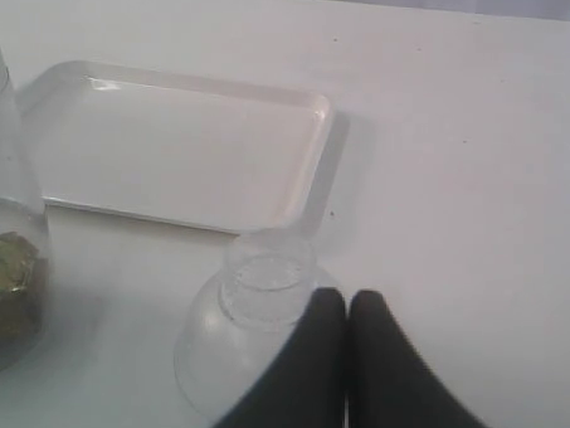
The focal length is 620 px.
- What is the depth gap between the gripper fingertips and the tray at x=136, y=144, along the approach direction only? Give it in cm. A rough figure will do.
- Still 34 centimetres.
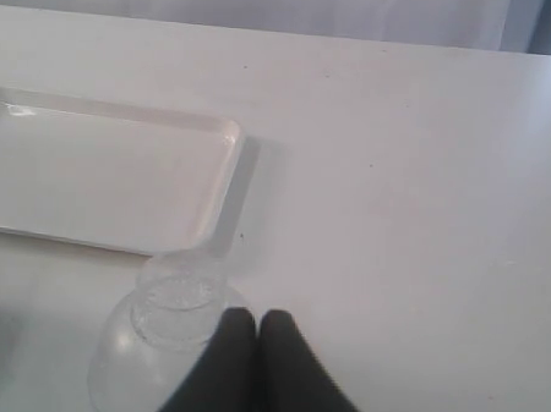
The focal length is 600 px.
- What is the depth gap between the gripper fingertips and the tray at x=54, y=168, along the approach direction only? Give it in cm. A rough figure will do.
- Still 34 centimetres.
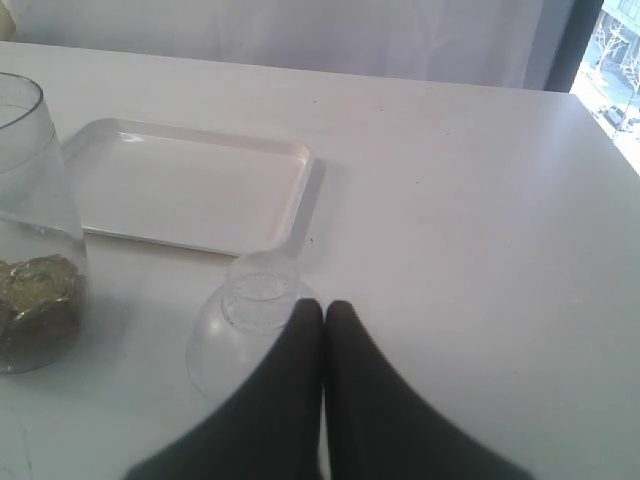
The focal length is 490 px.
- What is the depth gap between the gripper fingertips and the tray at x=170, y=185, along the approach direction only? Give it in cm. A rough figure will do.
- Still 34 centimetres.
